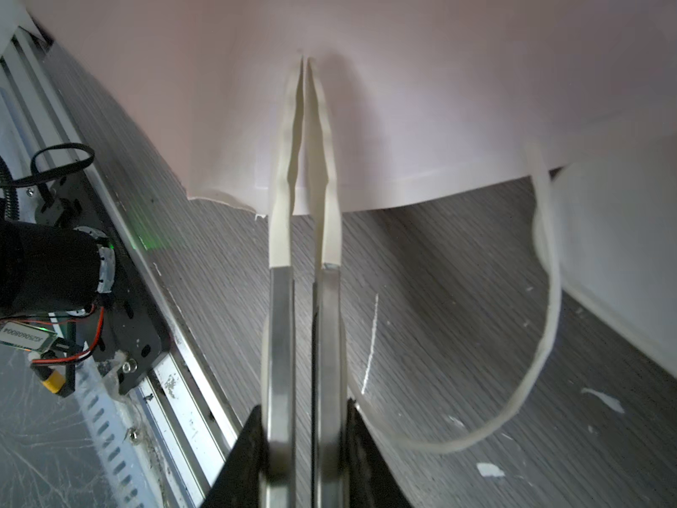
Is the spot at pixel (284, 462) or the spot at pixel (191, 313) the nearer one? spot at pixel (284, 462)
Is the spot at pixel (41, 479) or the spot at pixel (505, 347) the nearer one? spot at pixel (505, 347)
Is the spot at pixel (638, 200) or the spot at pixel (94, 326) the nearer one? spot at pixel (638, 200)
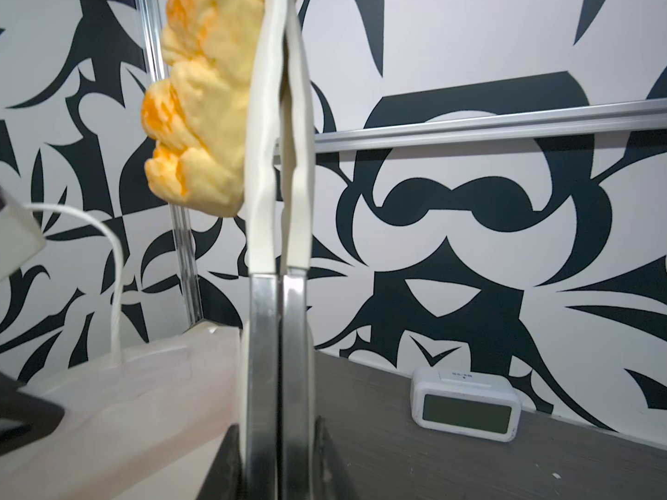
Is the spot at pixel (7, 422) or the spot at pixel (369, 156) the nearer one? spot at pixel (7, 422)
Is the spot at pixel (364, 184) or the spot at pixel (192, 59) the nearer one? spot at pixel (192, 59)
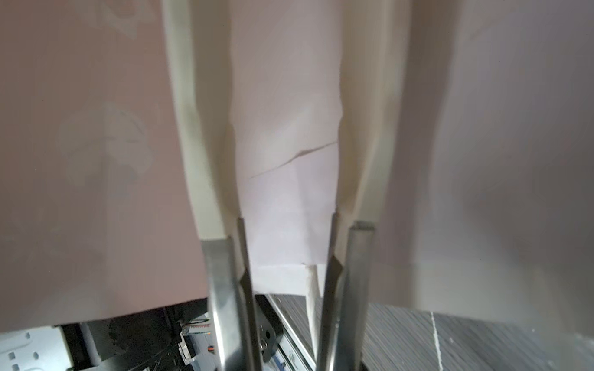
Is the spot at pixel (348, 342) or the spot at pixel (3, 355) the nearer one? spot at pixel (348, 342)
Is the spot at pixel (311, 362) or the spot at pixel (432, 317) the nearer one? spot at pixel (432, 317)
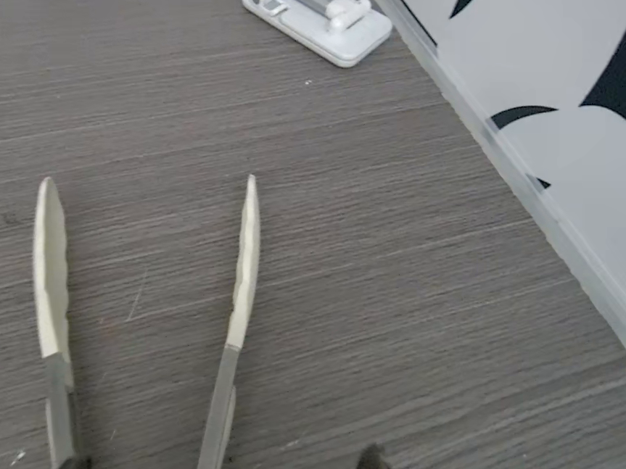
Is the spot at pixel (110, 437) or the spot at pixel (598, 316) the nearer one? spot at pixel (110, 437)
Is the spot at pixel (86, 414) or the spot at pixel (436, 120) the nearer one? spot at pixel (86, 414)
